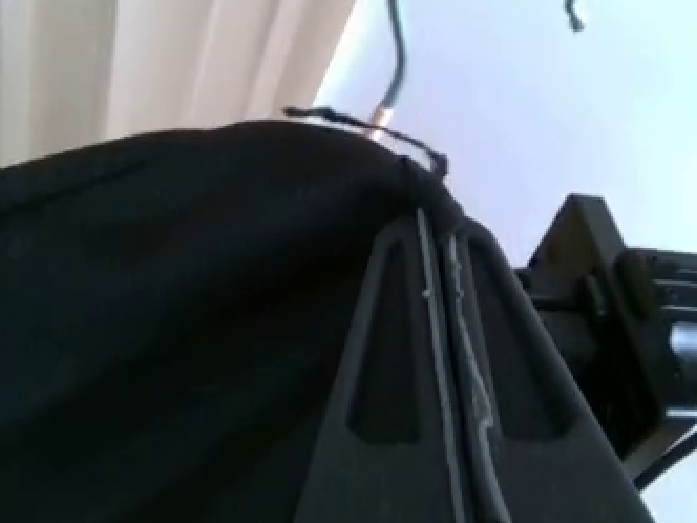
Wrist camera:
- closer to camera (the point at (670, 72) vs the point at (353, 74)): The point at (670, 72).
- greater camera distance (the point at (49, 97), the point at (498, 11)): The point at (498, 11).
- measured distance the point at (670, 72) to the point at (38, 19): 0.95 m.
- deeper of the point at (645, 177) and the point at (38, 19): The point at (645, 177).
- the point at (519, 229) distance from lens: 1.41 m.
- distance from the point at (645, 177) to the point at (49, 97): 0.97 m.
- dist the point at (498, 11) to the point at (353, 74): 0.30 m.
